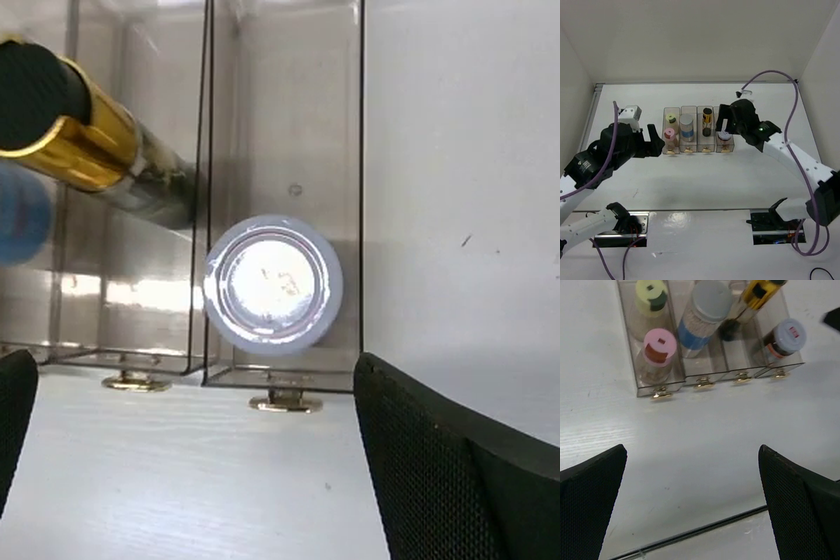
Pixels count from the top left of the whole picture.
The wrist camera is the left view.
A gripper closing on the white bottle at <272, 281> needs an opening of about 6.0 cm.
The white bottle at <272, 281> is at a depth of 23.5 cm.
